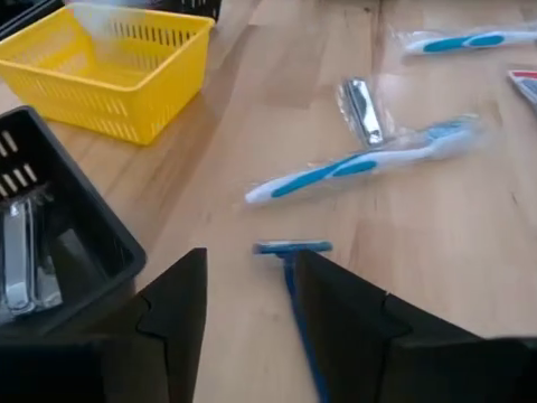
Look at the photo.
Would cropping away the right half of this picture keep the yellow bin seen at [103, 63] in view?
yes
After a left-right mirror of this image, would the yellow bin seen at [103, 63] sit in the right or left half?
right
